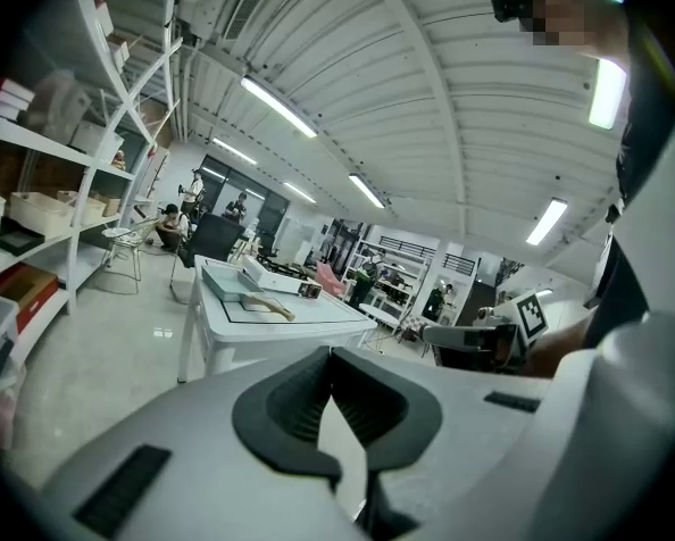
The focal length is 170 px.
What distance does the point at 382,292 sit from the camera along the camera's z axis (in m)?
3.815

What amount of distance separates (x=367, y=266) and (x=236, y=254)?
261.0 centimetres

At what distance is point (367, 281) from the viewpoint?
333.7 centimetres

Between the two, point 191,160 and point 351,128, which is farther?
point 191,160

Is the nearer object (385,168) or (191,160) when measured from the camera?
(385,168)

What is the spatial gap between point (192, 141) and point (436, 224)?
6913 mm

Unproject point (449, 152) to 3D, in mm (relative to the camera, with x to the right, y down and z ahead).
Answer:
(1503, -1552, 1784)

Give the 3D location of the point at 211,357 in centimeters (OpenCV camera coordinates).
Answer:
(-30.6, 21.7, 33.8)

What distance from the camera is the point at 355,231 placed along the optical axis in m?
5.208

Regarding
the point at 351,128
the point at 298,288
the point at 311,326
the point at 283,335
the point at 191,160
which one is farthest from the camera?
the point at 191,160

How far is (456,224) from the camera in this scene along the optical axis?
338.6 cm

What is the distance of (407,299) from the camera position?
12.819 ft

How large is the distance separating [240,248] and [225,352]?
307.5 centimetres

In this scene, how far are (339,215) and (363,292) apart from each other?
8.793ft

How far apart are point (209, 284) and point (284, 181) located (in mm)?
5191

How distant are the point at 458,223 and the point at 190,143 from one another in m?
7.134

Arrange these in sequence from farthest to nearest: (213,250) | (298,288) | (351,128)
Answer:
(351,128), (213,250), (298,288)

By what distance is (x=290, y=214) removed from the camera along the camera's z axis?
503.3 centimetres

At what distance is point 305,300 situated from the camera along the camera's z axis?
765mm

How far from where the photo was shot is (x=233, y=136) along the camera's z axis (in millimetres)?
2853

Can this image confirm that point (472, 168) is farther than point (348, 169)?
No

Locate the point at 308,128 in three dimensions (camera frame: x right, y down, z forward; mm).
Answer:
(-371, -1881, 1864)

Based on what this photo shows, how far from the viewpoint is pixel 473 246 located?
11.135 ft
